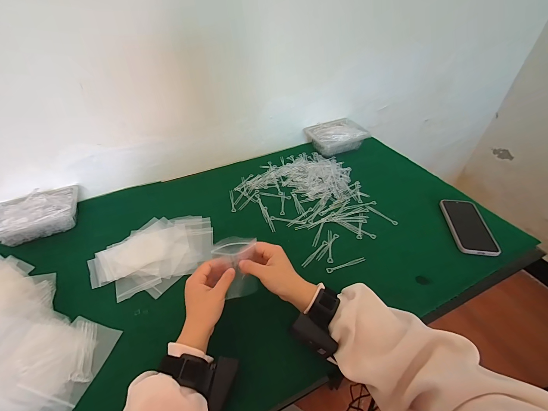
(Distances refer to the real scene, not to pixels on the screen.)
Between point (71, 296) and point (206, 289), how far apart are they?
0.275m

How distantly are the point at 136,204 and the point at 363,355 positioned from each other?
1.892ft

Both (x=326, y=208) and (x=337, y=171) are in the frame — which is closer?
(x=326, y=208)

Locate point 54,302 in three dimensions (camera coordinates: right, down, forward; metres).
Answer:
(-0.392, 0.174, 0.469)

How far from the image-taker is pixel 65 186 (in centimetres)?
65.2

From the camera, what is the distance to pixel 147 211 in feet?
2.079

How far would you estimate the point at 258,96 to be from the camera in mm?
795

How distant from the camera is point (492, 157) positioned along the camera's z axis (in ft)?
4.252

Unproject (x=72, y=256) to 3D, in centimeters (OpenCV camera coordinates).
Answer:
(-42.2, 10.8, 54.9)

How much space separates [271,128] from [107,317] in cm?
63.8

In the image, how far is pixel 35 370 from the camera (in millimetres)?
370

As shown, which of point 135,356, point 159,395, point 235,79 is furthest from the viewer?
point 235,79

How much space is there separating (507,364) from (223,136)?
1.352 metres

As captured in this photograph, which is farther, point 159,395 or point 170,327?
point 170,327

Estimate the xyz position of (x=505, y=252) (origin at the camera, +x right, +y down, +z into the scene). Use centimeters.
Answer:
(47.0, 9.6, 53.1)

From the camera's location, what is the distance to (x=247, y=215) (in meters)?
0.643

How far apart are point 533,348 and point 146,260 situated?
1467 mm

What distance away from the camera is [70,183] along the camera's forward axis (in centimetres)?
65.6

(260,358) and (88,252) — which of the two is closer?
(260,358)

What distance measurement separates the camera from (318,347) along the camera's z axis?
0.373m

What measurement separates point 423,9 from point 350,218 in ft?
3.398

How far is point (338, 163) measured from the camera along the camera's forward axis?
2.512 feet

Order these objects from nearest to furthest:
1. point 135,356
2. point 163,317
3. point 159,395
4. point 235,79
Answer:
point 159,395 < point 135,356 < point 163,317 < point 235,79
